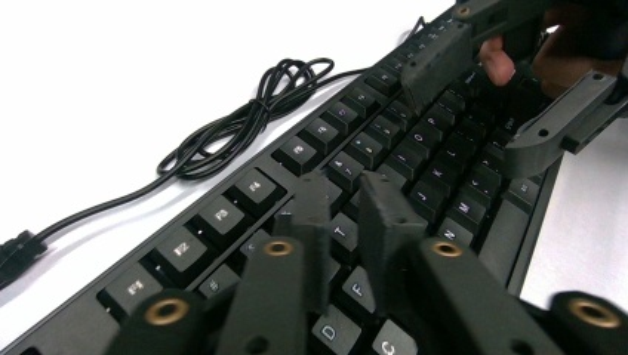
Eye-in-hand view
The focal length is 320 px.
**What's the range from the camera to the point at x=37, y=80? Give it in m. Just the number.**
0.181

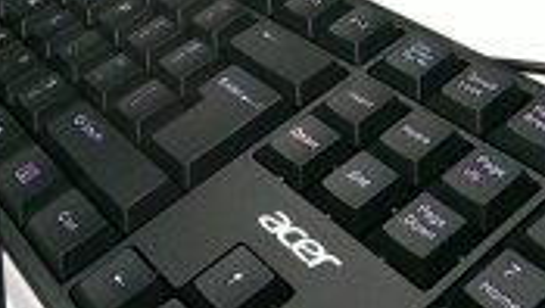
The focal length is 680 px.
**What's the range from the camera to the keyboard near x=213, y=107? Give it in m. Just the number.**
0.183

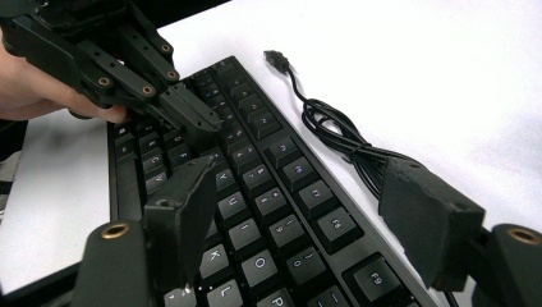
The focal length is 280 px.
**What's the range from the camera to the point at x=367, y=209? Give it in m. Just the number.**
0.153

